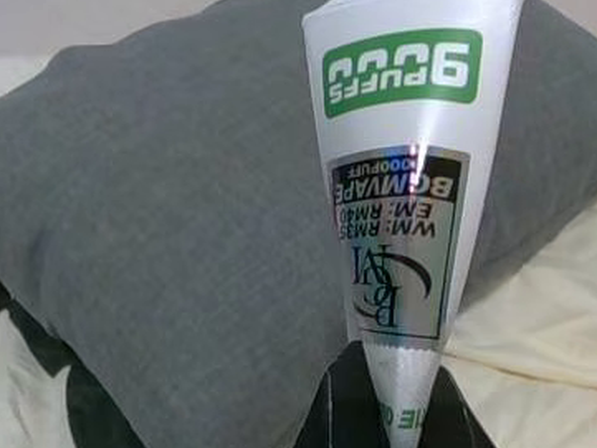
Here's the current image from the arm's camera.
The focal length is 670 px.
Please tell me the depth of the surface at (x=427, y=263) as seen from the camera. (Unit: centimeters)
7.7
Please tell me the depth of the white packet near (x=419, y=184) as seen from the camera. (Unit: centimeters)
7.7
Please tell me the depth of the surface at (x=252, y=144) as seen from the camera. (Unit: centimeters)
29.9
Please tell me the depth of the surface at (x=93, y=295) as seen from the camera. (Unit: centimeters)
26.5
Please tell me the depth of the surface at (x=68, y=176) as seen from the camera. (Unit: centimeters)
30.0
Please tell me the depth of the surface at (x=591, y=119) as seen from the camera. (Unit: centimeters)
35.9
